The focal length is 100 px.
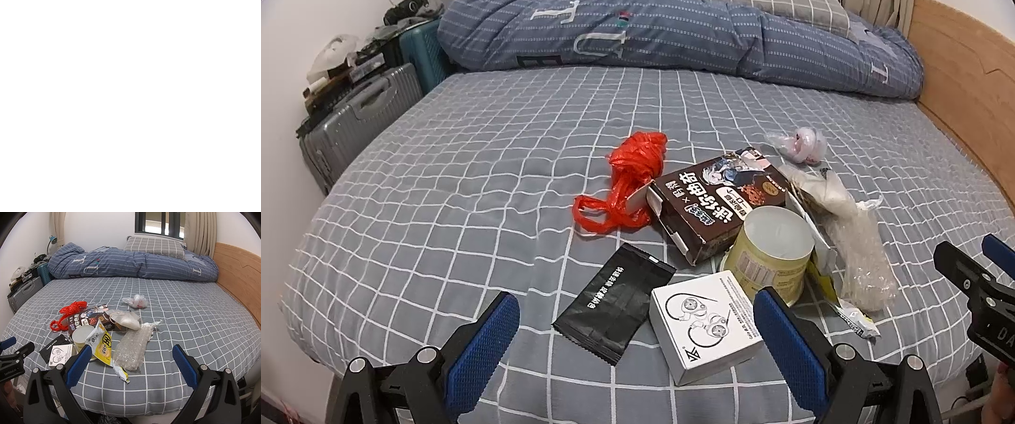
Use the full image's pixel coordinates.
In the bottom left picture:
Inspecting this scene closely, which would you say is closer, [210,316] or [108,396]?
[108,396]

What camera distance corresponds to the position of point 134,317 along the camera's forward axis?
0.996 ft

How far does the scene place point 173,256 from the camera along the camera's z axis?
75.2cm

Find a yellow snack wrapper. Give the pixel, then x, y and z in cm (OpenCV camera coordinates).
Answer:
[102, 345], at (-7.7, 7.1, 24.4)

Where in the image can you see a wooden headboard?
(236,274)

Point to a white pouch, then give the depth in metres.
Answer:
(128, 319), 0.291 metres

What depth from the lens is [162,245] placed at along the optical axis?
786 mm

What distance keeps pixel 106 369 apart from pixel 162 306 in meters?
0.357

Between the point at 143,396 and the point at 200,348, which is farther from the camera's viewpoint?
the point at 200,348

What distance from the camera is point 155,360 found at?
0.244 m

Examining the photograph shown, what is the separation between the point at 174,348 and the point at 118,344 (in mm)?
189

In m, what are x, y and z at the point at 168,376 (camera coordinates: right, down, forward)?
(0.089, 0.143, 0.207)

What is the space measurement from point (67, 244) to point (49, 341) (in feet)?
3.918

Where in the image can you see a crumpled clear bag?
[137,300]

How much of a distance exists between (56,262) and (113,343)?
1.081m

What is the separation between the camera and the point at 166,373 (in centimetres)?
21.3

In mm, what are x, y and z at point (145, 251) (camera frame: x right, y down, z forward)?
(113, -626, 789)

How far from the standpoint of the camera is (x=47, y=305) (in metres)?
0.445

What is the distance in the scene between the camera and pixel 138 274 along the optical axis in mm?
779

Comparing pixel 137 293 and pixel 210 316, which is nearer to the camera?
pixel 210 316

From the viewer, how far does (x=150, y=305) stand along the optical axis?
17.92 inches
